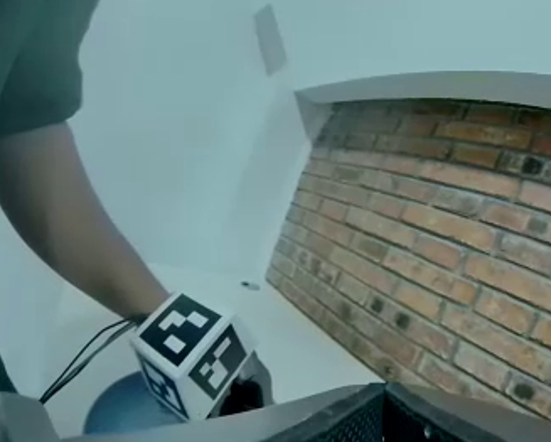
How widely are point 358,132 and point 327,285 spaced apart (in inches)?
17.96

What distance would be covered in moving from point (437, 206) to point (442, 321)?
0.802 ft

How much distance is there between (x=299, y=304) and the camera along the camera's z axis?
0.770m

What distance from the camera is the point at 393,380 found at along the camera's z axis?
448 millimetres

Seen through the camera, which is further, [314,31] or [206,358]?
[314,31]

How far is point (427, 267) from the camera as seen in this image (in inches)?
17.76

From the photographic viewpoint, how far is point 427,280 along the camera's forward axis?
444 millimetres

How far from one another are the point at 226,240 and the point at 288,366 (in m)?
0.477

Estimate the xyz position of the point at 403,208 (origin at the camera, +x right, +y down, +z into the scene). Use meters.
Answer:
(0.285, -0.036, 0.535)

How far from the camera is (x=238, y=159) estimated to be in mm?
821

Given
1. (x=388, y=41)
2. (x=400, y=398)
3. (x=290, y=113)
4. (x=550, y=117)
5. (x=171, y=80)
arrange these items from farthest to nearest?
(x=290, y=113), (x=171, y=80), (x=388, y=41), (x=550, y=117), (x=400, y=398)

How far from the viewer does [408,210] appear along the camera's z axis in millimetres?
522

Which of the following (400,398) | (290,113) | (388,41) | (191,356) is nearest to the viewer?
(400,398)

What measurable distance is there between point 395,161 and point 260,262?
555 millimetres

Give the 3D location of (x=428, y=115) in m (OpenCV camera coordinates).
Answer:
(0.347, -0.273, 0.533)

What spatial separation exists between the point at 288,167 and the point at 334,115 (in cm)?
23.2

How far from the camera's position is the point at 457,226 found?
0.415 m

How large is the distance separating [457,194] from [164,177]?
0.763 m

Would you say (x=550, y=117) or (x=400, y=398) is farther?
(x=550, y=117)

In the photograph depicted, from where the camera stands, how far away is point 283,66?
78.2 cm

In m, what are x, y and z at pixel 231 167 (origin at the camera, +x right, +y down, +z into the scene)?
(-0.134, -0.159, 0.819)

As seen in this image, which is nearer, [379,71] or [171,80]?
[379,71]

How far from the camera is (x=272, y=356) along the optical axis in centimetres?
50.6
